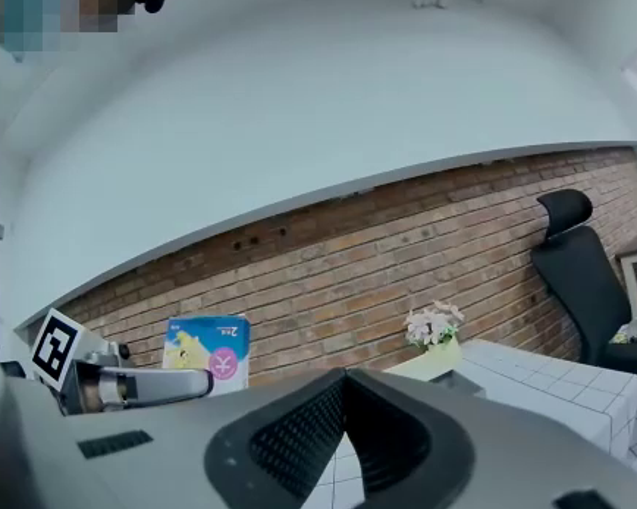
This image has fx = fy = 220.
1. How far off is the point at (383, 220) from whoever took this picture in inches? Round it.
33 inches
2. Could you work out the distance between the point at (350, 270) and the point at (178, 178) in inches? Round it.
31 inches
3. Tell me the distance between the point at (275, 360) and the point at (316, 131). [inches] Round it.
35 inches
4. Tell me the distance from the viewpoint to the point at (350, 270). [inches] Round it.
32 inches
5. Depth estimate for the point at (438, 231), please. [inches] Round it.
32 inches
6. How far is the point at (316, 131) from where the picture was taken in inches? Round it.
32 inches
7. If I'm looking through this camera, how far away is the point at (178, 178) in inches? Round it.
33 inches
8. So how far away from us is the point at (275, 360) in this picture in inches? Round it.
31 inches
